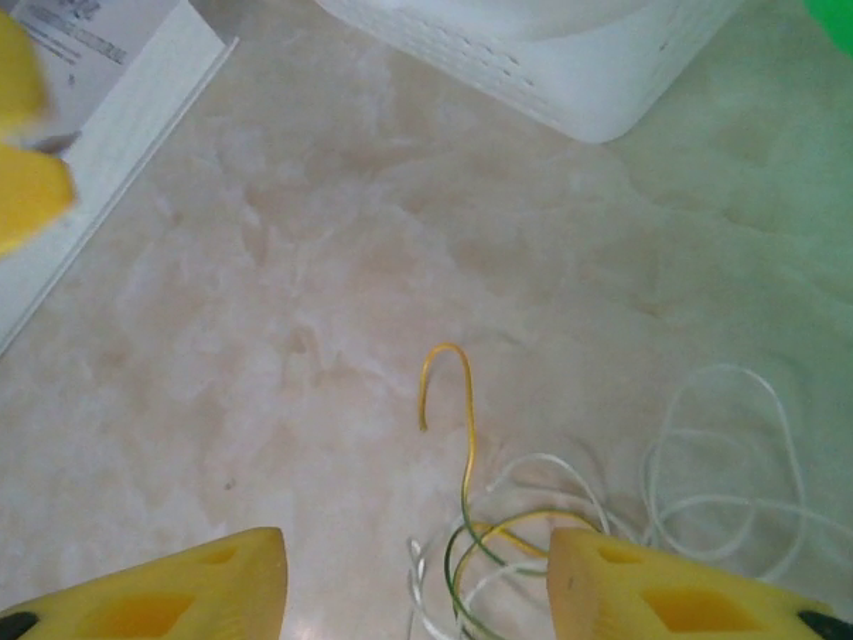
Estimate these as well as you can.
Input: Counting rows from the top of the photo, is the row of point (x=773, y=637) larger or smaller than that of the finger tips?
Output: larger
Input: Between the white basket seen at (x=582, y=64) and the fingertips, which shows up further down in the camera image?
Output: the fingertips
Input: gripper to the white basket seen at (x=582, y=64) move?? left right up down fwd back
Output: 0.047 m to the right; 0.076 m up; 0.105 m forward
